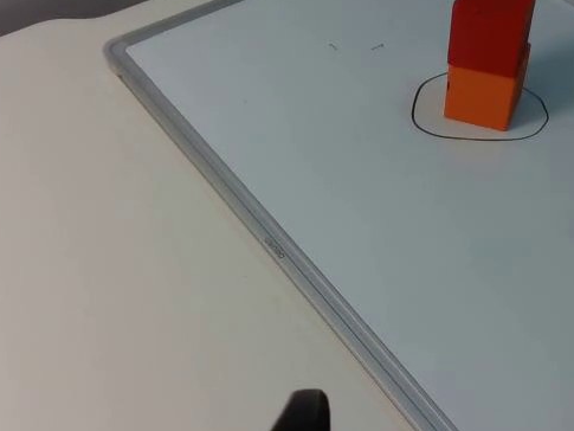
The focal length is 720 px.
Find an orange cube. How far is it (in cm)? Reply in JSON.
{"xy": [485, 95], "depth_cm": 54.5}
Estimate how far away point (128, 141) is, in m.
0.578
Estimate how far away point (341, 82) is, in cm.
61.3
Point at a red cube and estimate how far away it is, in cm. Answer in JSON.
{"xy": [491, 15], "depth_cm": 49.8}
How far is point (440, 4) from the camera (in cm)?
68.7
